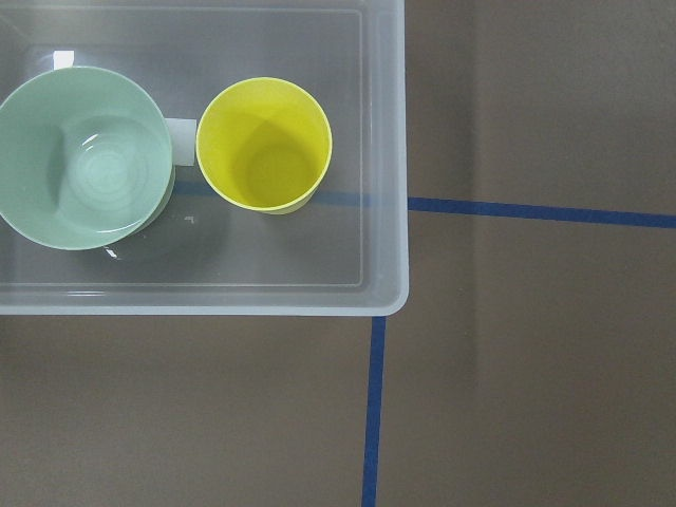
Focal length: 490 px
how far away is pixel [237, 228] from the camera in this shot
(in inches)
14.1 inches.
Is pixel [301, 354] at less than 5.7 inches from the camera? Reply YES or NO.
NO.
Judging from the image, how far is pixel [332, 219] from pixel [207, 134]? (in inches)
4.3 inches.
Give the depth of pixel [332, 219] relative to the camera. (in inches)
14.2 inches.
Which is nearer to us in this shot, pixel [119, 185] or pixel [207, 134]?
Pixel [207, 134].
Estimate how far pixel [386, 185] lies from pixel [237, 228] in the physical scene. (in inches)
4.8 inches.
Quick one: depth of pixel [68, 464]? (in inches)
13.5 inches.
